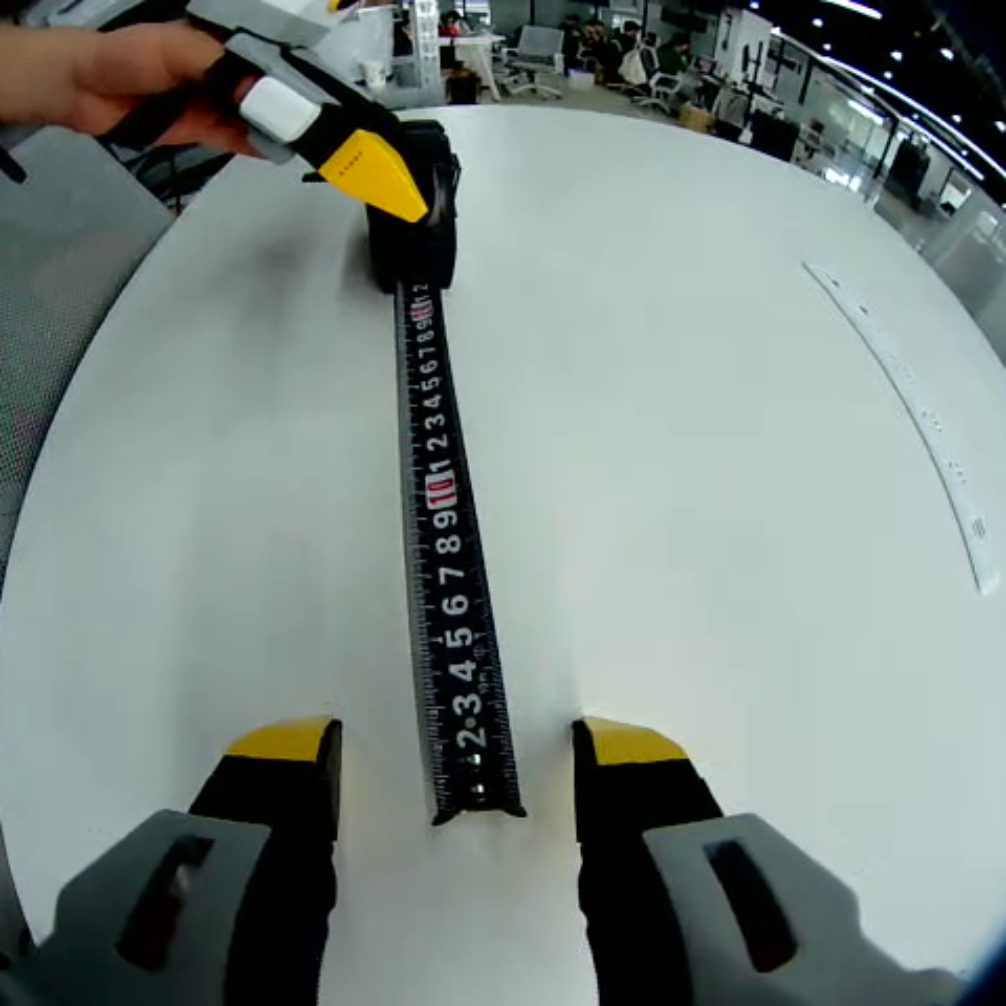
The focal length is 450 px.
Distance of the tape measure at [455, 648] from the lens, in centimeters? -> 12.4 cm
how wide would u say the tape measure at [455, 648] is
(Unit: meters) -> 0.023 m
